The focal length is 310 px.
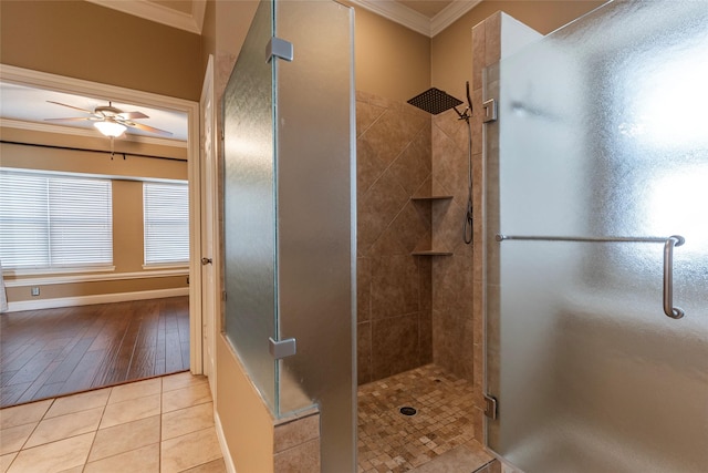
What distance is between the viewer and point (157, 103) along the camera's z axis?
8.09ft

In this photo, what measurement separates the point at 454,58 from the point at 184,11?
2187 millimetres

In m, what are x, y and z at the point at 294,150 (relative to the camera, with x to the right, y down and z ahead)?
(-0.19, -0.27, 0.98)

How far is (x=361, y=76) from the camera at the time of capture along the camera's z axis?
2332mm

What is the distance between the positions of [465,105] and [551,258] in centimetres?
143

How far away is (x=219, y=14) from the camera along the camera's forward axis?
5.95 ft

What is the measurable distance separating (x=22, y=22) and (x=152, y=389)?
8.80ft

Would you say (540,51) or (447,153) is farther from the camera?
(447,153)

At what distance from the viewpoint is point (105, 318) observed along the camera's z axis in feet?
14.3

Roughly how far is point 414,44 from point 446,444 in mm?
2854

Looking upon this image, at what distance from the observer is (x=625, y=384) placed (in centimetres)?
115

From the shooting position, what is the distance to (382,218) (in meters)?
2.38

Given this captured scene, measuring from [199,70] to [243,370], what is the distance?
7.97 feet

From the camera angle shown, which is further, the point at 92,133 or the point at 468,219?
the point at 92,133

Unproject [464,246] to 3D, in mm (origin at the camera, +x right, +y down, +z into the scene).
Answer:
(820, 74, 2324)

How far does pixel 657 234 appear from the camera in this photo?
1072 millimetres

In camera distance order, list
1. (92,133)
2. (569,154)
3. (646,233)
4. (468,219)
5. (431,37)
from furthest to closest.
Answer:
(92,133)
(431,37)
(468,219)
(569,154)
(646,233)

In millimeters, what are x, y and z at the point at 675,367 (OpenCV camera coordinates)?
(1079, 438, 1048)

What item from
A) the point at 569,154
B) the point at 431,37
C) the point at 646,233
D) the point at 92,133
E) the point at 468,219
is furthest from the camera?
the point at 92,133

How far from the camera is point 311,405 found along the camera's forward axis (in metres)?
1.00

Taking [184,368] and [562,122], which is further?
[184,368]

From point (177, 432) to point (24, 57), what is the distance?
2.62 meters

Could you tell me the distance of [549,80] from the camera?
1370 millimetres
